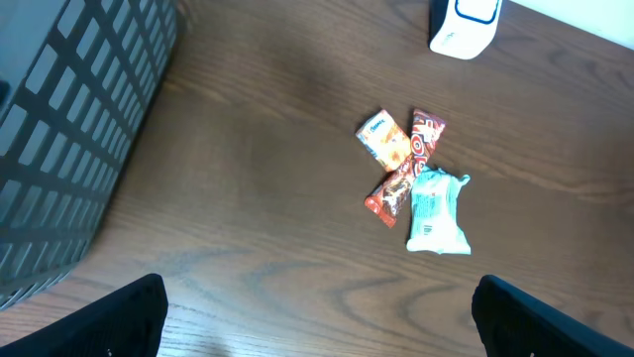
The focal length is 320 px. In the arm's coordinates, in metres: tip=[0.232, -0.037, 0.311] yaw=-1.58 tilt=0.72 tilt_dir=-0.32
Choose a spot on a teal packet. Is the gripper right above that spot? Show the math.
Teal packet: at (437, 236)
Going straight down, the gripper lands at: (249, 260)
Offset right in the image: about 0.259 m
Offset up in the image: about 0.035 m
Image right, in the arm's axes = (cos(yaw), sin(yaw)) = (cos(-1.58), sin(-1.58)) = (-0.009, -1.000)
Image up, in the arm's axes = (-sin(yaw), cos(yaw)) = (1.000, -0.009)
Move = offset right * image right + offset up * image up = 0.259 * (-0.009, -1.000) + 0.035 * (1.000, -0.009) = (0.033, -0.259) m
Target = tip + move = (0.232, -0.037) + (0.033, -0.259) = (0.265, -0.296) m
Distance to move = sqrt(0.033^2 + (-0.259)^2) = 0.261 m
Lined up (within 0.02 m)? 0.261 >= 0.02, so no
